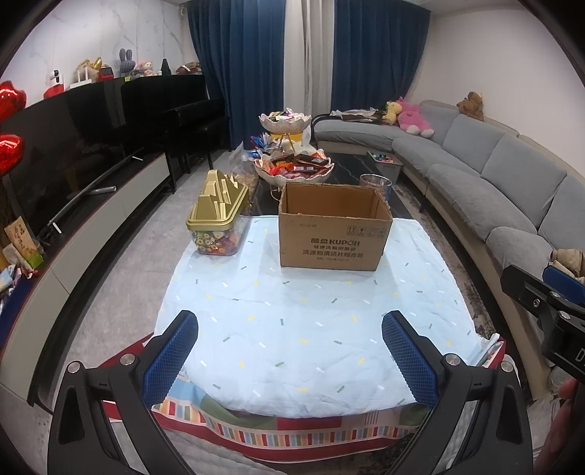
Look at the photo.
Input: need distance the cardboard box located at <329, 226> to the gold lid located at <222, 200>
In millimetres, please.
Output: About 270 mm, straight-line.
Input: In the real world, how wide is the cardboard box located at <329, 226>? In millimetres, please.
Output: roughly 229 mm
